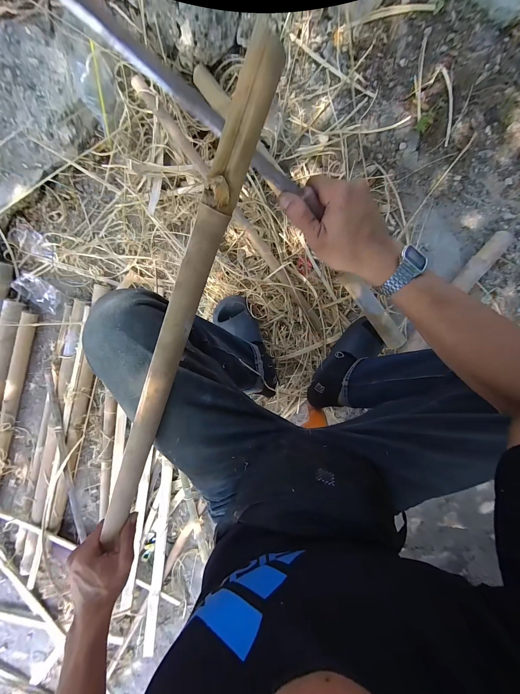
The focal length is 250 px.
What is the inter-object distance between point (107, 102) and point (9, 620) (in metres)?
1.661

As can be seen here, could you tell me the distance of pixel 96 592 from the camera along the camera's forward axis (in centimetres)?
35.1

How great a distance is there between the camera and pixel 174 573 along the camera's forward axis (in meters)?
0.836

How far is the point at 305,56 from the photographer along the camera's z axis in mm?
676

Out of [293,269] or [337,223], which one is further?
[293,269]

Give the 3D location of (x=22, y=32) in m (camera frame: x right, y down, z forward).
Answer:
(-0.558, -0.737, 0.593)

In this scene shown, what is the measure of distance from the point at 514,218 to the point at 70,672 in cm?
138.3

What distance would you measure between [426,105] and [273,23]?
46.1cm

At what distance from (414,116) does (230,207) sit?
2.767 ft

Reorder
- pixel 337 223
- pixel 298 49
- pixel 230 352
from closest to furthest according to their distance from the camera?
pixel 337 223 → pixel 230 352 → pixel 298 49

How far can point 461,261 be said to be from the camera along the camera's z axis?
0.756 metres

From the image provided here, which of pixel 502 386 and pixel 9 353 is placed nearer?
pixel 502 386

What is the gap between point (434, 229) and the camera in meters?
0.750

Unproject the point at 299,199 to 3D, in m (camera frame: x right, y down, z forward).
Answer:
(0.042, -0.157, 0.269)

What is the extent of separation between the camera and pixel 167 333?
268 millimetres

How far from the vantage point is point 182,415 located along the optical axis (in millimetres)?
353

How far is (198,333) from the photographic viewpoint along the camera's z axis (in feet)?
1.318

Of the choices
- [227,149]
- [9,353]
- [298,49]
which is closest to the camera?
[227,149]

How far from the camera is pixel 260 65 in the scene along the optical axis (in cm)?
19.6

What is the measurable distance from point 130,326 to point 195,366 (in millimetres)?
101

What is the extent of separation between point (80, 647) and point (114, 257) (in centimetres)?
77.5

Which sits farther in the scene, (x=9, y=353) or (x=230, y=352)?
(x=9, y=353)

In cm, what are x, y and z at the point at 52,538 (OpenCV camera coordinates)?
(-65.6, 60.6, 79.5)
